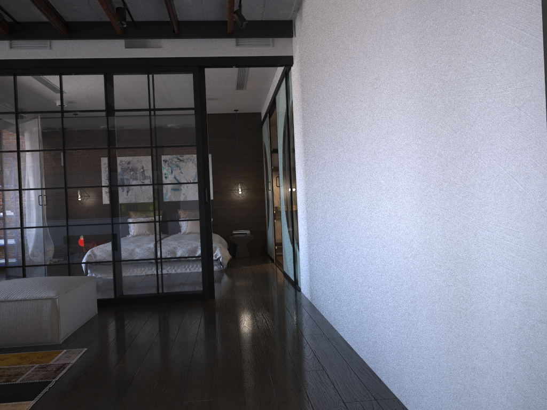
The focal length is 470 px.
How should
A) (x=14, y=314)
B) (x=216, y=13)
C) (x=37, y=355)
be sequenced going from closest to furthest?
(x=37, y=355), (x=14, y=314), (x=216, y=13)

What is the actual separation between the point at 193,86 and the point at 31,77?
1.56 metres

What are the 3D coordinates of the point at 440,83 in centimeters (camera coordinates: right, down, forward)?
(58, -43, 163)

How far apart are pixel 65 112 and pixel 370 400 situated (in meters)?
3.96

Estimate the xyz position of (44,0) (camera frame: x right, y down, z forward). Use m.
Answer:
(-1.88, -1.70, 3.88)

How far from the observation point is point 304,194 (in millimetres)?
4567

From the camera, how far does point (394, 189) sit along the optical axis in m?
2.13

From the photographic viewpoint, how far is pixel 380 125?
228cm

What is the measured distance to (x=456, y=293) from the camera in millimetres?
1588

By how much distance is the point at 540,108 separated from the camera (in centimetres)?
113

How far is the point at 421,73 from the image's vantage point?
1.79 meters

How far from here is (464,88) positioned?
1.48m

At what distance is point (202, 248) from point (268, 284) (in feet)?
3.77

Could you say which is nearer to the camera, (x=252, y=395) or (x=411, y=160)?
(x=411, y=160)

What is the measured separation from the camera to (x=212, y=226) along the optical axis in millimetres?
8990

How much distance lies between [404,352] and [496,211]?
987 mm

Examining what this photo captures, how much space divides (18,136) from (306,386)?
381cm

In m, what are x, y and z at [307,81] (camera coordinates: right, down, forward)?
(0.30, -1.10, 4.13)

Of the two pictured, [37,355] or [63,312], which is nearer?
[37,355]

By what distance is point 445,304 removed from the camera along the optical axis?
1.67 m

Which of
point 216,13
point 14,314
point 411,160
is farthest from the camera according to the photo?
point 216,13

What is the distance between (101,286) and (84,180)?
106cm

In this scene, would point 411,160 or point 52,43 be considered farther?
point 52,43
